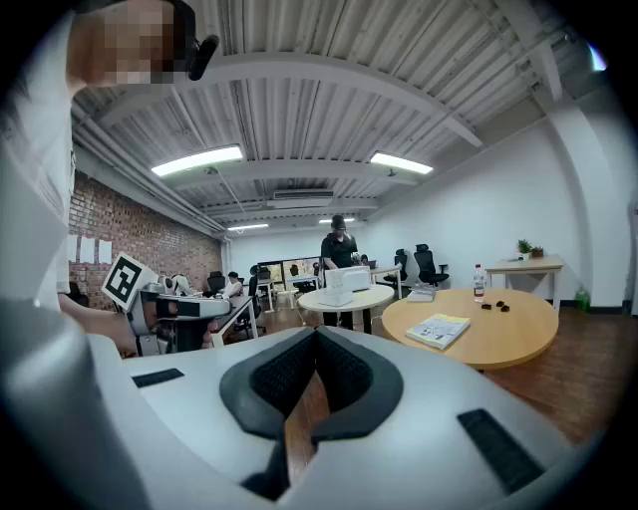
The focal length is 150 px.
What's the depth to the person seen at [339, 245]? Measure in cm.

178

Which lies at the greater depth: the surface at [303, 120] or the book seen at [439, 330]?

surface at [303, 120]

What's the camera's distance to the surface at [357, 327]? Measure in cm.

218

What's the distance to the surface at [272, 161] from the camera position? Measure in cm.

235

Estimate the distance between the camera and the surface at [259, 224]. Measure in cm.

453

The surface at [254, 251] — depth? Measure in cm.

503

